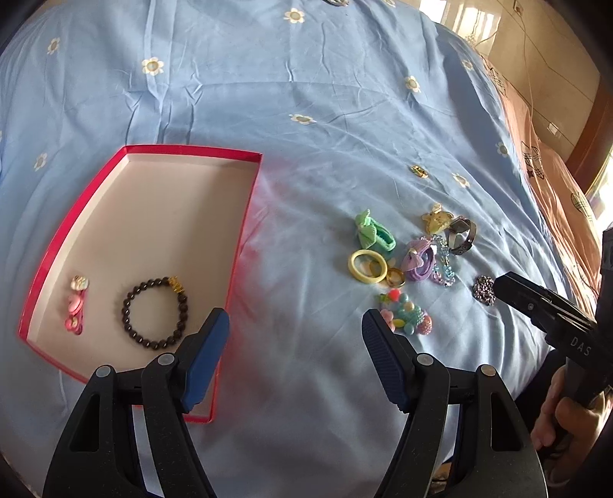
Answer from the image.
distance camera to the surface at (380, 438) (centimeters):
12.4
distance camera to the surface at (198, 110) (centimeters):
35.7
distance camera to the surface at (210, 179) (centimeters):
26.9
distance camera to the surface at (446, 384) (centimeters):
5.6
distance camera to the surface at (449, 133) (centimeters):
45.5
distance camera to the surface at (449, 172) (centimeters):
38.4
